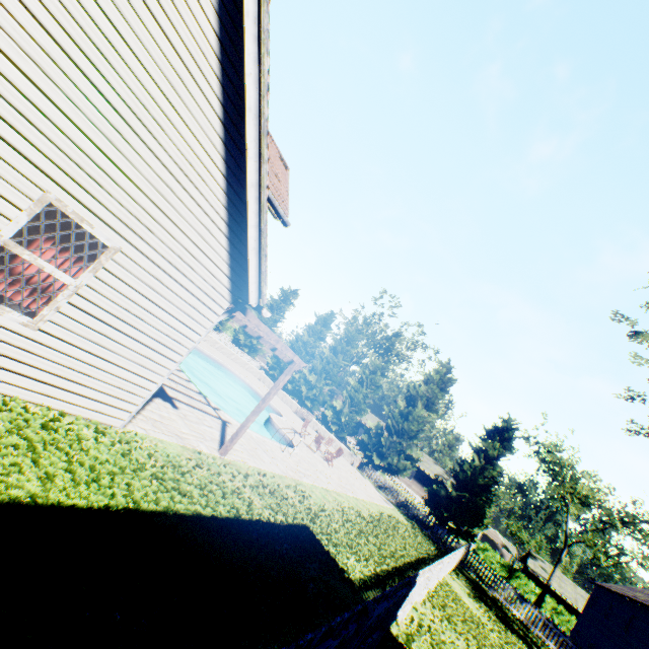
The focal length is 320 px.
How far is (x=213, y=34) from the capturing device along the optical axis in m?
4.41

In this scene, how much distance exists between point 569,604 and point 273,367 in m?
47.0

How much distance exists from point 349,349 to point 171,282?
32.3 metres

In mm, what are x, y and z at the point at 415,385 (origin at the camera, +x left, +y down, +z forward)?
(-8959, 6056, 32031)

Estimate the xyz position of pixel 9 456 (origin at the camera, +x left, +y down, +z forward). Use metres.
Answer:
(3.56, 1.50, 3.67)

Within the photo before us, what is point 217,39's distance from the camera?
4461 millimetres

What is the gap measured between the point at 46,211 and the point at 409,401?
32807mm

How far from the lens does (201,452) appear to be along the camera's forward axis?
7180mm

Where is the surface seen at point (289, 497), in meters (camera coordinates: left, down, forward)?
(1.03, 5.07, 9.52)

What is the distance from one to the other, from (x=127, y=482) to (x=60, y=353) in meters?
2.11

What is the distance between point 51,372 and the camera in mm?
4766

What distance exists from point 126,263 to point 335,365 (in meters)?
31.6

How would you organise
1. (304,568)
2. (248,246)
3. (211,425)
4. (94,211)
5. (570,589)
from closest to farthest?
1. (94,211)
2. (248,246)
3. (304,568)
4. (211,425)
5. (570,589)

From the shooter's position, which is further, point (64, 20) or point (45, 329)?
point (45, 329)

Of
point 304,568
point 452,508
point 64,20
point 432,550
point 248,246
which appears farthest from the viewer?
point 452,508

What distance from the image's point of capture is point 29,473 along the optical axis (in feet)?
11.7

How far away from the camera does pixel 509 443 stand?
91.9ft

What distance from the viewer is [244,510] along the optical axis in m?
6.42

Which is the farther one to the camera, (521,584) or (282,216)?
(521,584)

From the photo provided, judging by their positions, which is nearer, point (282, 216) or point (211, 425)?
point (282, 216)

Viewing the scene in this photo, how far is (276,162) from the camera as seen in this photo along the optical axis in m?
8.15

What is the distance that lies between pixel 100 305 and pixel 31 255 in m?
1.03

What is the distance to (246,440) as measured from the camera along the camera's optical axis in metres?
11.3
